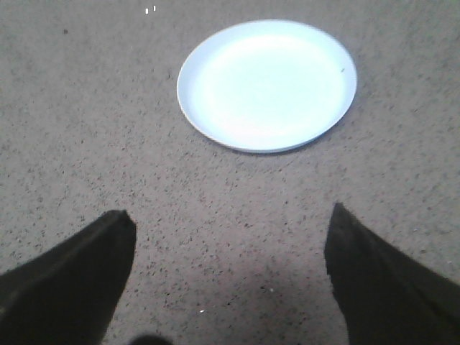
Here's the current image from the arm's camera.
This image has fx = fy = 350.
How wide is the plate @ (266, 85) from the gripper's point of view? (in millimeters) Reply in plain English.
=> In reality, the plate @ (266, 85) is 181 millimeters wide.
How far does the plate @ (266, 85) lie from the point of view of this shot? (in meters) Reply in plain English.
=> The plate @ (266, 85) lies at roughly 0.381 meters from the camera.
